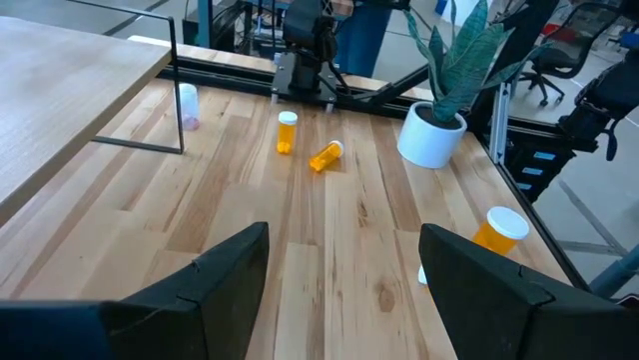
For someone facing the camera, would it be right to tell them the bottle at x=331, y=153 is on their left compared to the white cap at x=506, y=221? no
Suppose two grippers wait at opposite side edges of the image. Which one, right or left, has the shorter reach to the white cap at x=506, y=221? right
